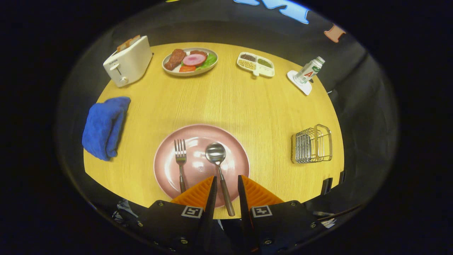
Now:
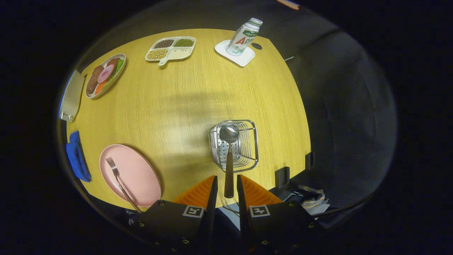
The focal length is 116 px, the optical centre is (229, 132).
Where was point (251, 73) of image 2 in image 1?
[311, 101]
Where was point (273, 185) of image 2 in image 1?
[320, 191]
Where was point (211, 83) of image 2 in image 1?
[290, 102]
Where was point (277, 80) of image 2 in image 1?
[325, 109]
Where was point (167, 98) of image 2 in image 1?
[262, 104]
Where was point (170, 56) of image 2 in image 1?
[258, 71]
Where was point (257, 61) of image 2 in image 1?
[313, 93]
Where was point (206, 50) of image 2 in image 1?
[281, 74]
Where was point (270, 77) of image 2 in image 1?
[321, 106]
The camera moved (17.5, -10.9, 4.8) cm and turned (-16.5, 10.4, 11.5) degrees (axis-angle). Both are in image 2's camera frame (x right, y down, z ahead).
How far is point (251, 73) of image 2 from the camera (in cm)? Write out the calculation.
In image 1: (311, 101)
Lens distortion: too large to triangulate
Estimated depth ~ 36.1 cm
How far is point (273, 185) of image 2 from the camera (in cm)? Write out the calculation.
In image 1: (320, 191)
Lens distortion: too large to triangulate
Estimated depth ~ 36.3 cm
